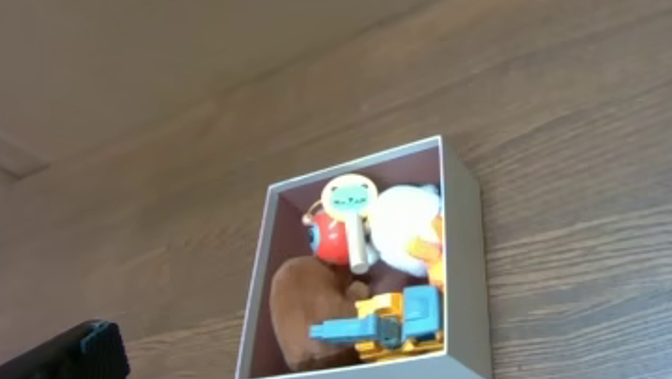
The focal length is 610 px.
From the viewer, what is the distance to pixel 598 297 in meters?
0.469

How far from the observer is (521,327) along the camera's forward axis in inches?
19.51

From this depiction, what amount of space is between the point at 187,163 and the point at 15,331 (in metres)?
0.329

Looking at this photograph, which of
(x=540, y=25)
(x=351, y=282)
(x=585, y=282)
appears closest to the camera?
(x=585, y=282)

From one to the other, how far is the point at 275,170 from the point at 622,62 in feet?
1.394

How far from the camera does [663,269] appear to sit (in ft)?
1.475

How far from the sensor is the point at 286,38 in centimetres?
84.1

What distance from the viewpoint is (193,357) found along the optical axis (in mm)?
690

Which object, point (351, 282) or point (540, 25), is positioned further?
point (540, 25)

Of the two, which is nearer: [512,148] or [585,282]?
[585,282]

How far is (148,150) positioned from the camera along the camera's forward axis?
96.9 cm

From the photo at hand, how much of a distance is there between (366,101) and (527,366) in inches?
14.93

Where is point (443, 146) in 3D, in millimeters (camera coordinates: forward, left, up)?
(518, -94, 37)

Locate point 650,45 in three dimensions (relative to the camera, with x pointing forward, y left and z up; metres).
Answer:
(0.549, -0.306, 0.139)

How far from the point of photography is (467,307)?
47.7cm

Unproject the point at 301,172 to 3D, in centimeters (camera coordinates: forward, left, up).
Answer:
(74.1, 3.9, 2.2)

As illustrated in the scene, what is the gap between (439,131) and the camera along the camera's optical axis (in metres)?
0.650

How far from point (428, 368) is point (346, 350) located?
97mm

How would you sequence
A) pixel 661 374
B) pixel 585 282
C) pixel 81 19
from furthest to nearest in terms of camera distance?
pixel 81 19, pixel 585 282, pixel 661 374

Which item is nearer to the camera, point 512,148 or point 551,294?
point 551,294

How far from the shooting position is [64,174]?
108.1cm

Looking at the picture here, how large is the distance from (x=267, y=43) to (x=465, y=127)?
34.8 centimetres

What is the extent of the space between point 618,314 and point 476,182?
0.181 m
